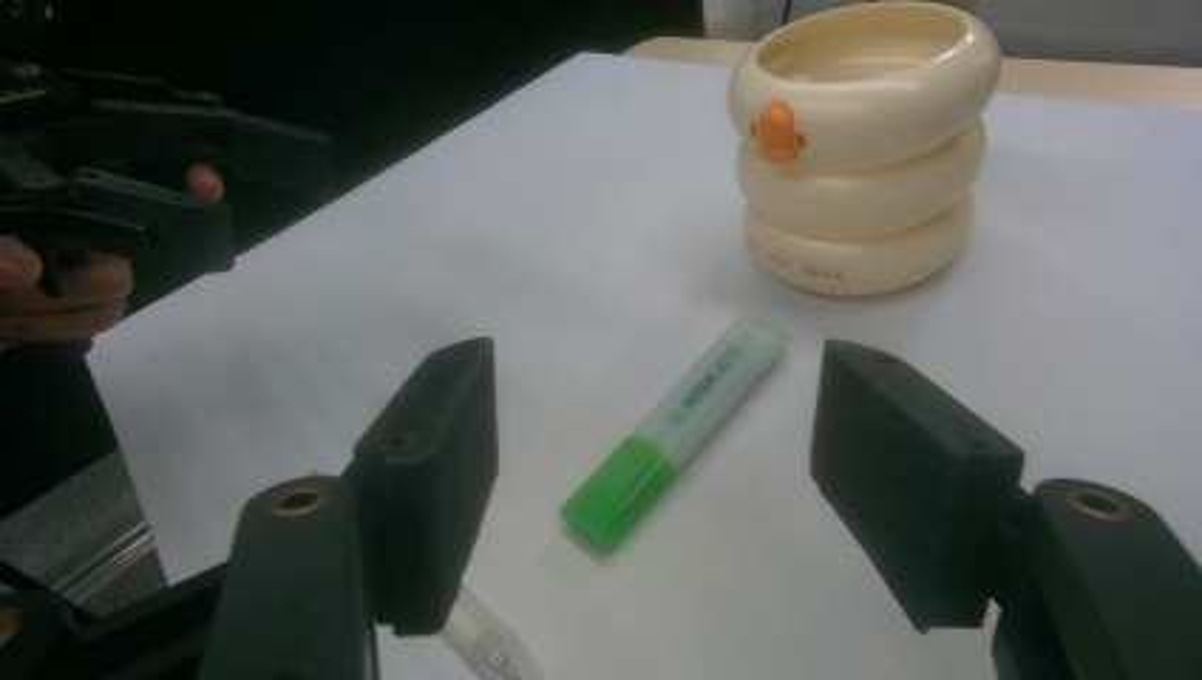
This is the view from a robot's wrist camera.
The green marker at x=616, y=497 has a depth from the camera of 219 mm.
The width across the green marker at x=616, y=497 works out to 23 mm.
